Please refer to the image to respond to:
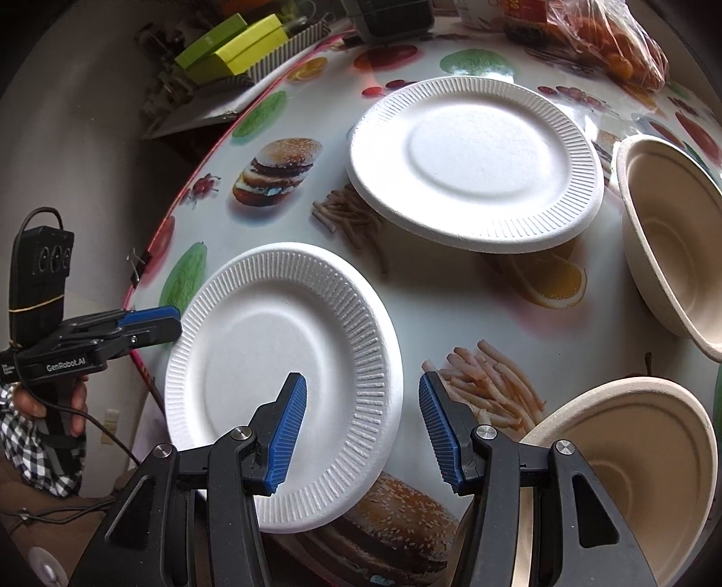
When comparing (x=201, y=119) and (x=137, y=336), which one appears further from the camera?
(x=201, y=119)

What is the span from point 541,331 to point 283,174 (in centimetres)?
22.6

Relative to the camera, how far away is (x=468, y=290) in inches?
5.38

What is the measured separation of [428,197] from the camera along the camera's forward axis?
0.488 feet

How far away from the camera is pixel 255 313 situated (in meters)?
0.172

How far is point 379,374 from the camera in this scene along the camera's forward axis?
12.6 centimetres

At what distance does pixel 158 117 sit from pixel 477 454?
1138mm

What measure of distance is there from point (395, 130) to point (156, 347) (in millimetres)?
288

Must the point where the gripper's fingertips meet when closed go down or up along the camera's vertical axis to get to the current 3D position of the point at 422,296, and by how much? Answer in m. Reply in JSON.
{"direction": "up", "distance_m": 0.042}

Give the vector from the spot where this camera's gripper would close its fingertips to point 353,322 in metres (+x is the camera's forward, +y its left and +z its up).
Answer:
(0.011, 0.005, 0.029)

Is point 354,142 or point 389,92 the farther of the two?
point 389,92

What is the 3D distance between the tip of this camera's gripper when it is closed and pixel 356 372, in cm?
0.8

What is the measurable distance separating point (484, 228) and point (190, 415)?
0.222 m

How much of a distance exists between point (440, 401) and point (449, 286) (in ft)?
0.220

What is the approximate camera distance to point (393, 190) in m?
0.150

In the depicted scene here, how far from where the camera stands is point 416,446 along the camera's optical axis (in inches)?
4.84

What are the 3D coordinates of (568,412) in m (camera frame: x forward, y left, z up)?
(0.069, -0.070, -0.035)

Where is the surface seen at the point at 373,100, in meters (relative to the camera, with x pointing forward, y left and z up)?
(0.211, -0.013, 0.196)

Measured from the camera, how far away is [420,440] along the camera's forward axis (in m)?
0.123

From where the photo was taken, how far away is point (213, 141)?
29.68 inches

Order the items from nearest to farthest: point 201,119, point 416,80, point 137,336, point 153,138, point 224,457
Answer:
1. point 224,457
2. point 137,336
3. point 416,80
4. point 201,119
5. point 153,138

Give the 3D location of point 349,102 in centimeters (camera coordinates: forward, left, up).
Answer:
(22.2, 1.0, 20.3)

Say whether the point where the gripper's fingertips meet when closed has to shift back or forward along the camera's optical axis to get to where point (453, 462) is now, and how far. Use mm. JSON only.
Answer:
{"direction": "back", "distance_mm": 61}

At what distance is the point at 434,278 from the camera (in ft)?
0.475

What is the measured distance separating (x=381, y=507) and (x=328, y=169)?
0.756 ft

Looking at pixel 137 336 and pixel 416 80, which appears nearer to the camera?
pixel 137 336

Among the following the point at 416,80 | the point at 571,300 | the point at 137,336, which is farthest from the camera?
the point at 416,80
